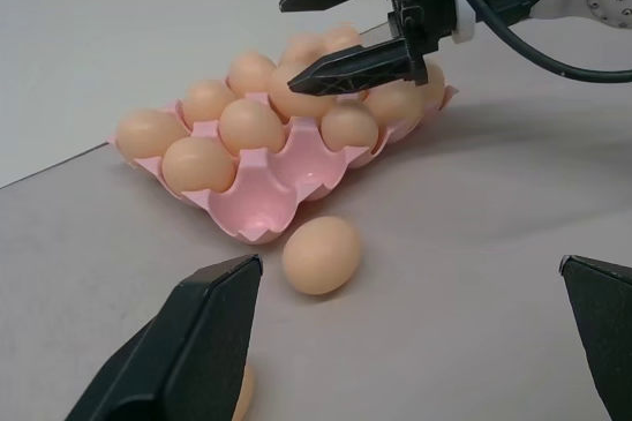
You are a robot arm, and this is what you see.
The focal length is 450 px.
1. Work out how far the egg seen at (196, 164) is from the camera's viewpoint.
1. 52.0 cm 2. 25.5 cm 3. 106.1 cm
2. 25.5 cm
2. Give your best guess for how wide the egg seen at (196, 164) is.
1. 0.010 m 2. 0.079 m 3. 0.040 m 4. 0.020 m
3. 0.040 m
